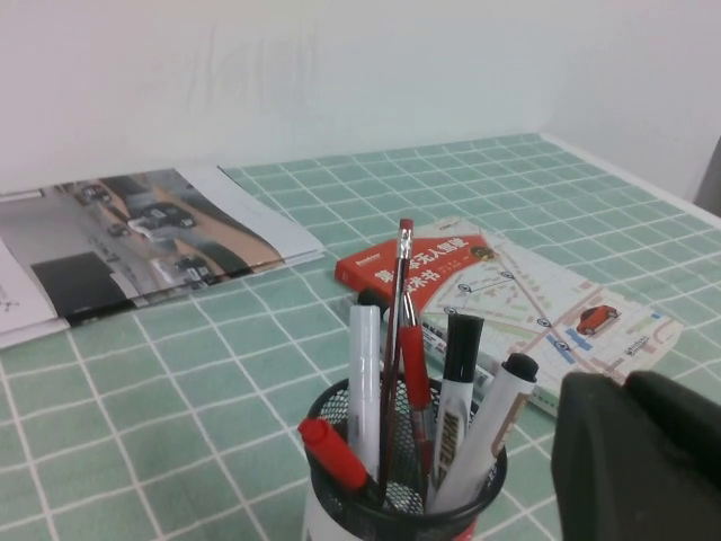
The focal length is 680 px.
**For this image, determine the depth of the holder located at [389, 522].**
24.7 centimeters

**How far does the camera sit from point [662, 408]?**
9.8 centimeters

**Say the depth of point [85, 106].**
61.8 centimeters

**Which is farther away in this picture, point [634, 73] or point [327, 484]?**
Point [634, 73]

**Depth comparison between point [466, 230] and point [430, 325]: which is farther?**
Point [466, 230]

